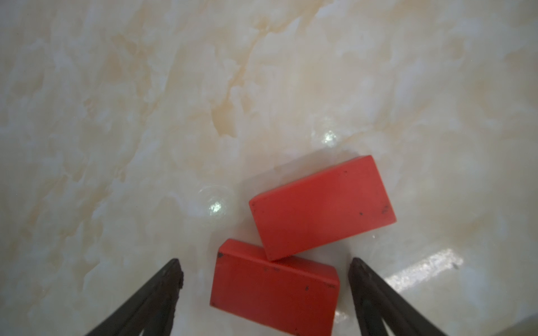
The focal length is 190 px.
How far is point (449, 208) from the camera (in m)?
0.089
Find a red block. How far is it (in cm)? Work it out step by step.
Pixel: (282, 294)
Edge pixels: (214, 273), (335, 306)
Size in the image = √((335 − 214)² + (306 − 273)²) = 125 px
Real size ≈ 5.8 cm
Depth = focal length × real size ÷ size in the image = 190 × 5.8 ÷ 125 = 8.8 cm
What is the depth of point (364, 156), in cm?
8.7
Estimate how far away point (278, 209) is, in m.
0.089
